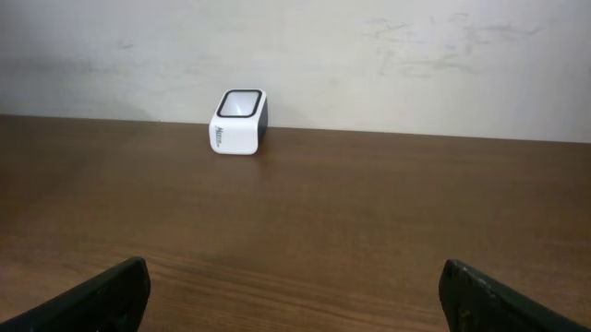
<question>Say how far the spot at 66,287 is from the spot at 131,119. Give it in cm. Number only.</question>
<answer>52.6</answer>
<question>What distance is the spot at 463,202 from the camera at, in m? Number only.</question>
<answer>0.398</answer>
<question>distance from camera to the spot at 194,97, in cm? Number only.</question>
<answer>67.1</answer>
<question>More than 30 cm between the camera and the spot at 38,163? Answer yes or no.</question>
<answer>yes</answer>
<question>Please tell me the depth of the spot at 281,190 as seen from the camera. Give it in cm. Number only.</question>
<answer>44.5</answer>
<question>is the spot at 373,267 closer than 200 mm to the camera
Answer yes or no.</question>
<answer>no</answer>
